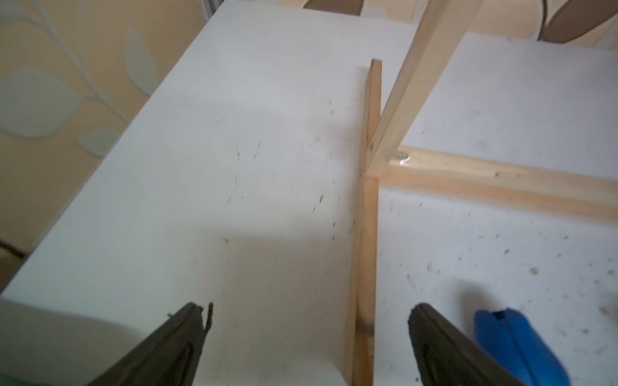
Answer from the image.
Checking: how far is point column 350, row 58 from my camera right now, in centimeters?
27.9 cm
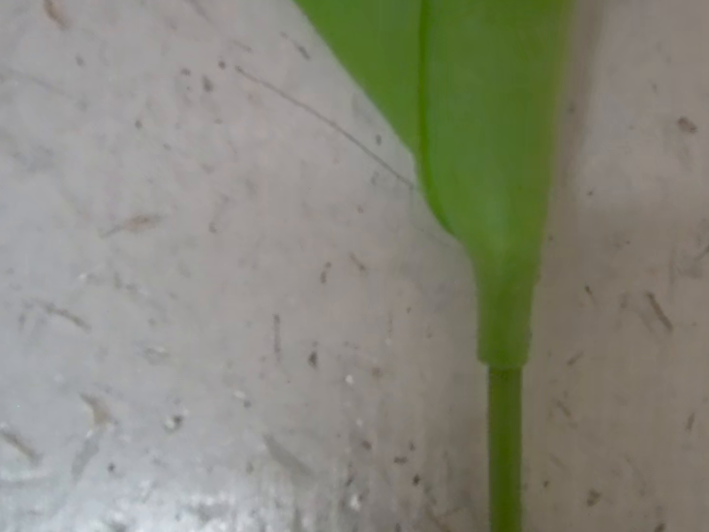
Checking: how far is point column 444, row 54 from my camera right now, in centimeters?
8.0 cm
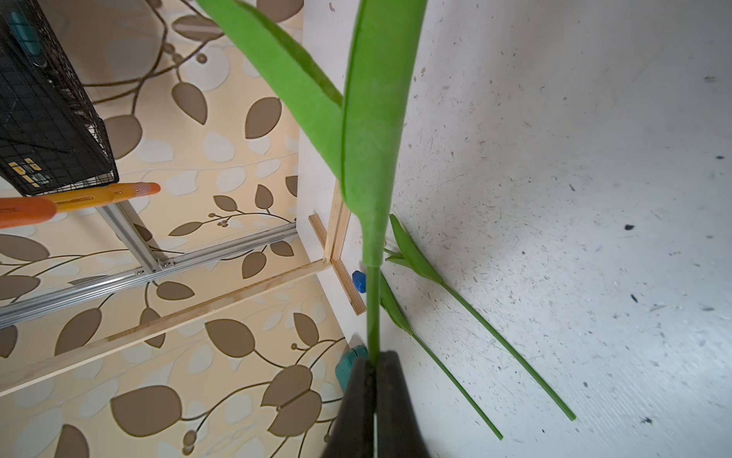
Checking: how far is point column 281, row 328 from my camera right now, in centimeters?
79.0 cm
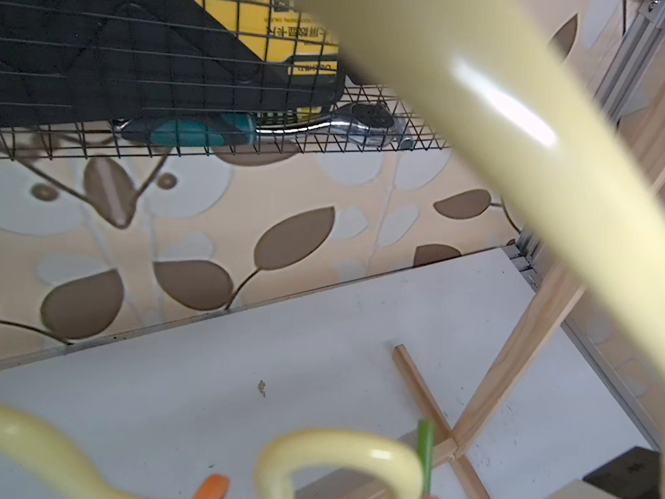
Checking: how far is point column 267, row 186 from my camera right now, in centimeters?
49.3 cm
